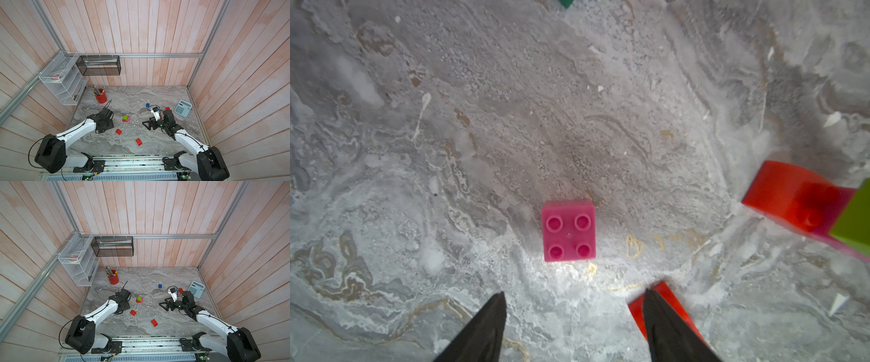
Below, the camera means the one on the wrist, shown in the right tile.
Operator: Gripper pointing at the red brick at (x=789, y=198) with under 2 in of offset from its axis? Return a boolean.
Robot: False
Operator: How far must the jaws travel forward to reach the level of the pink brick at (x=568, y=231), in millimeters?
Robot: 30 mm in the pointing direction.
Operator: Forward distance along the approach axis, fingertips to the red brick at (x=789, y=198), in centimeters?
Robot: Roughly 4.5 cm ahead of the tips.
